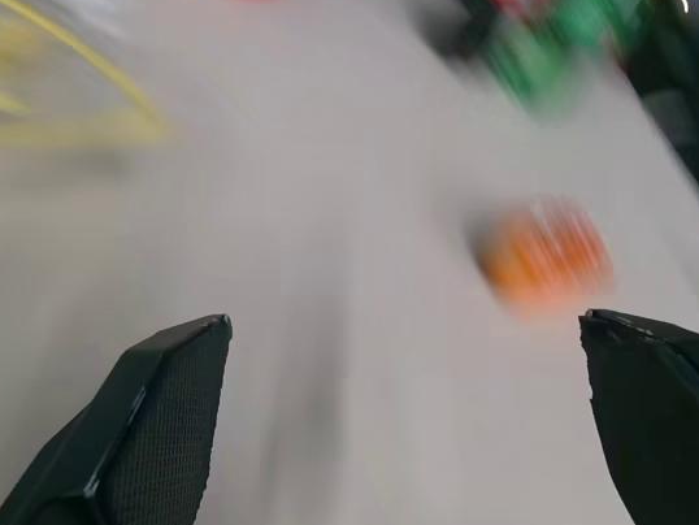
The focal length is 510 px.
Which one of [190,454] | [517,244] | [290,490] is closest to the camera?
[190,454]

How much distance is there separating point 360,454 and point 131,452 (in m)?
0.129

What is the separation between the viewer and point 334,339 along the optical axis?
20.7cm

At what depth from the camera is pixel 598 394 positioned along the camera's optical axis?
0.302 feet

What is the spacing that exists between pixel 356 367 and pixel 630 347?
0.132 metres

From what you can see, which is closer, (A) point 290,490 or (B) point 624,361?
(B) point 624,361

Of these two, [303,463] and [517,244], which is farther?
[517,244]

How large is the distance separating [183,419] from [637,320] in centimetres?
7.6

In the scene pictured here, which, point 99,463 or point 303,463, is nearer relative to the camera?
point 99,463

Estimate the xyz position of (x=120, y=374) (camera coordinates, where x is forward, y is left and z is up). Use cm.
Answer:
(7.0, 3.2, -1.6)

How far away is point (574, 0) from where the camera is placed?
1.283 ft

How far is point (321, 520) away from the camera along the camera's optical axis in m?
0.157

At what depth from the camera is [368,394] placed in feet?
0.645

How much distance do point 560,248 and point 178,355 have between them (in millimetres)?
235

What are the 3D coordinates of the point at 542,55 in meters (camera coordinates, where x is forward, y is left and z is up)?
(0.421, -0.160, 0.172)

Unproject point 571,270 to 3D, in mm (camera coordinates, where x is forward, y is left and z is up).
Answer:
(277, -122, -5)

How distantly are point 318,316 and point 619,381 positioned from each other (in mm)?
140

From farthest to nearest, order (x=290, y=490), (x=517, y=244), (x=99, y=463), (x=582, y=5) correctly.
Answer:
(x=582, y=5) → (x=517, y=244) → (x=290, y=490) → (x=99, y=463)

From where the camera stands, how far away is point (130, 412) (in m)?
0.064

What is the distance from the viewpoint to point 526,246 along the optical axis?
0.859 feet

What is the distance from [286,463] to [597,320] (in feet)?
0.363

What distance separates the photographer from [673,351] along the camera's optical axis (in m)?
0.071

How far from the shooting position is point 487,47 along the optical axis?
0.425 metres
